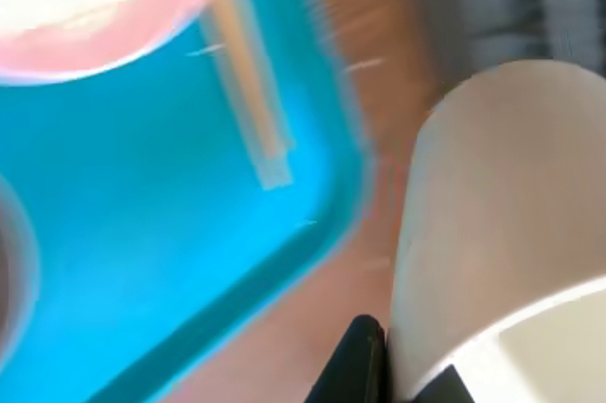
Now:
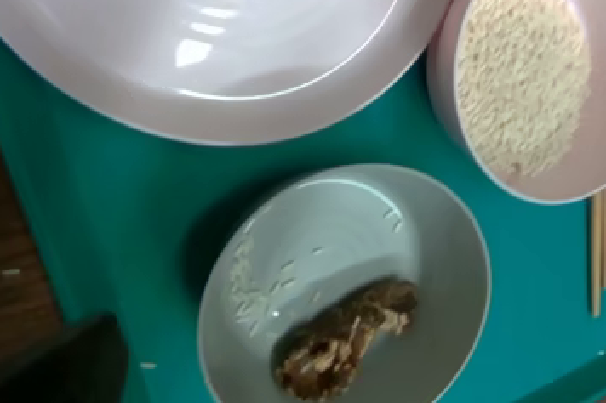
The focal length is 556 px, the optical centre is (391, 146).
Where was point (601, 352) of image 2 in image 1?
[306, 222]
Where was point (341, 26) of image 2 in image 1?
out of view
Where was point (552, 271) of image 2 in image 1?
[202, 149]
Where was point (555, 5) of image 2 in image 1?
out of view
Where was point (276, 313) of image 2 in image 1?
out of view
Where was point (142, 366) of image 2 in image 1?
out of view
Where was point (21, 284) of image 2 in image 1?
out of view
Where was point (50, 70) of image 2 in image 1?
out of view
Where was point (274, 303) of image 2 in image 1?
out of view
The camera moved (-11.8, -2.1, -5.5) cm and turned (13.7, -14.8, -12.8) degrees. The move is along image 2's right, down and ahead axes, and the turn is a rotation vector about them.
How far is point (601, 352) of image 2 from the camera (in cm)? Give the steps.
In image 1: (306, 222)
Lens distortion: small
Corrected for the turn = (306, 222) rotated by (-13.7, 14.8, 12.8) degrees = (418, 357)
Disparity in x = 418 - 601 = -183 px
Pixels from centre = 418 - 391 = 27 px
Depth = (focal length * move right - pixels from centre * move ahead) / disparity = (556 * (-11.8) - 27 * (-5.5)) / (-183) = (-6560.8 - (-148.5)) / (-183) = -6412.3 / (-183) = 35.0 cm
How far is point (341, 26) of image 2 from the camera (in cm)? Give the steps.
In image 1: out of view, so can't triangulate
Depth: about 23.4 cm
